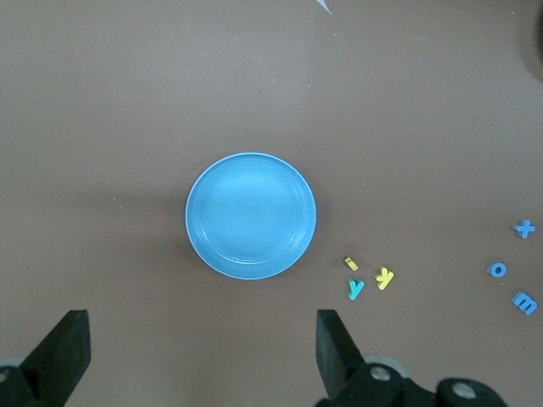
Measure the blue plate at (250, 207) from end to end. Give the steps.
Physical size: about 19.6 cm
Opposite edges: (186, 216), (315, 216)
Size in pixels = 315 - 186 = 129 px
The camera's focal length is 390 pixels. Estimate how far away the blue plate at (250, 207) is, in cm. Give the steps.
Distance = focal length * physical size / size in pixels = 390 * 19.6 / 129 = 59.3 cm
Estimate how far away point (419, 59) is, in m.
0.582
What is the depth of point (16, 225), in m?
0.602
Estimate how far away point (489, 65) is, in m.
0.585
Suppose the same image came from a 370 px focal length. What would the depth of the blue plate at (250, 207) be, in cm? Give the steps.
Distance = focal length * physical size / size in pixels = 370 * 19.6 / 129 = 56.2 cm
